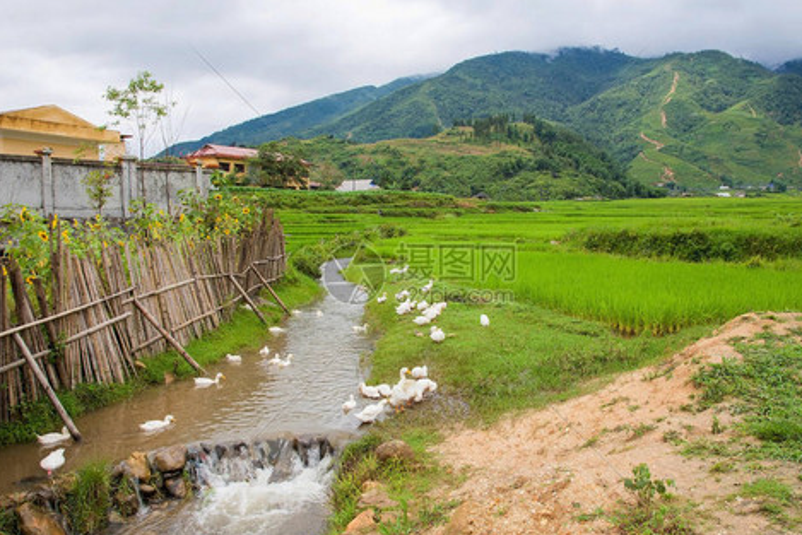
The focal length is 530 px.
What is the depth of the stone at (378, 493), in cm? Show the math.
Opposite edges: (358, 502), (397, 502)
True span ≈ 35.3 cm
Span in pixels = 397 - 358 = 39 px
Depth = focal length · true span / span in pixels = 530 · 35.3 / 39 = 479.7 cm
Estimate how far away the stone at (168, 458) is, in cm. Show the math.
Opposite edges: (150, 458), (186, 458)
True span ≈ 37.1 cm
Span in pixels = 186 - 150 = 36 px
Depth = focal length · true span / span in pixels = 530 · 37.1 / 36 = 546.2 cm
